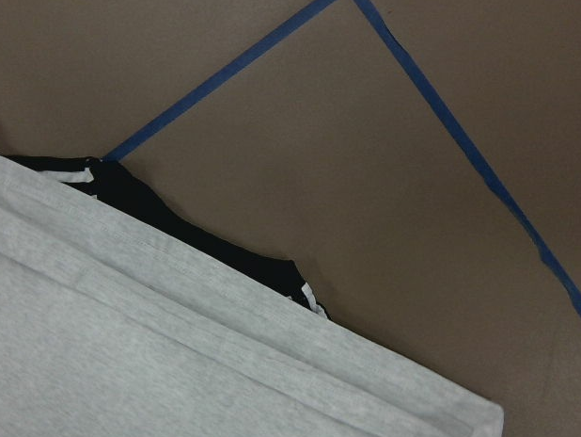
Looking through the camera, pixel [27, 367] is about 35 cm away.
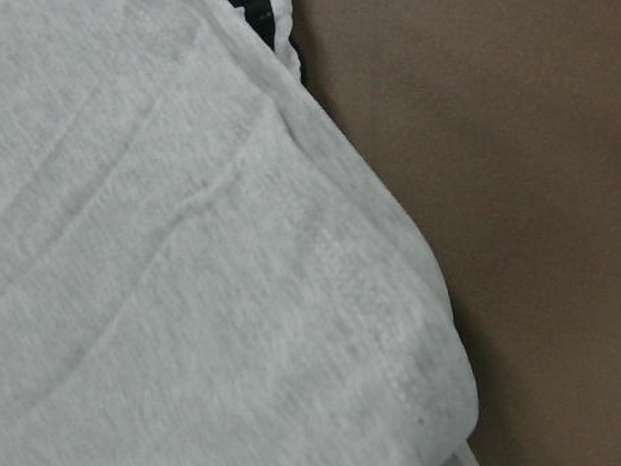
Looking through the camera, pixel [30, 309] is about 25 cm away.
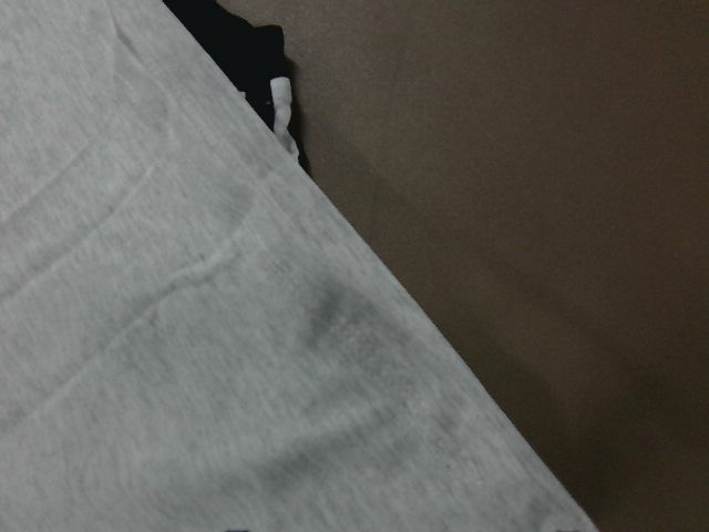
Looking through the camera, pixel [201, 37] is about 19 cm away.
